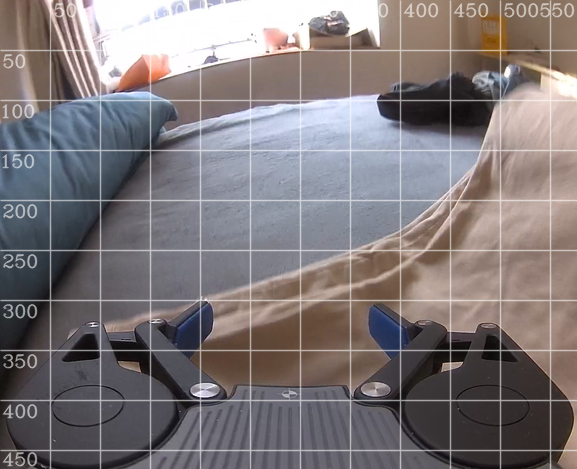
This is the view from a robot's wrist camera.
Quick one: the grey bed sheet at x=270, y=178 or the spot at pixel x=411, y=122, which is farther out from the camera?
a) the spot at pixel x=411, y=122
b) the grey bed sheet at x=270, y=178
a

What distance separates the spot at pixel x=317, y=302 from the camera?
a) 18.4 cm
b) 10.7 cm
a

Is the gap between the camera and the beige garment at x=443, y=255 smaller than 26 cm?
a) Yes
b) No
a

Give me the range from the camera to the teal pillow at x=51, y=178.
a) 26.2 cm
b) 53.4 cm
a

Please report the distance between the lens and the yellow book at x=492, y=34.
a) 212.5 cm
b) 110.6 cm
b

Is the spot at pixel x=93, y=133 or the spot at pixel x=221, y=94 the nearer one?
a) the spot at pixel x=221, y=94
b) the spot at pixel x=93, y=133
b

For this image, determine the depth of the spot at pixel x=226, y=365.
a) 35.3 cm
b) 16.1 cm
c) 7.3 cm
b

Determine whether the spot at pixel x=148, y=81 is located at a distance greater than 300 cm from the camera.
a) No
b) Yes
a

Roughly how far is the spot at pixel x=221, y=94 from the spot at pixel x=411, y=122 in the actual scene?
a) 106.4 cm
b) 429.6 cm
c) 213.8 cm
a

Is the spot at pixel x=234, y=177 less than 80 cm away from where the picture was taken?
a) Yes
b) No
a

